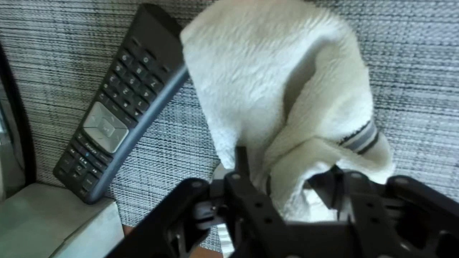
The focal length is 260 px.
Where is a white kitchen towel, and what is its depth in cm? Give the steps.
Location: (262, 85)
Edge pixels: (210, 133), (369, 78)
Size in the image = sqrt((369 - 210)**2 + (133 - 78)**2) = 168 px
Real size ~ 9.4 cm
Depth = focal length * real size / size in the image = 260 * 9.4 / 168 = 14.5 cm
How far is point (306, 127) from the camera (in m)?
0.14
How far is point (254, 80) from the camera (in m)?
0.14
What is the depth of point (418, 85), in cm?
16.2
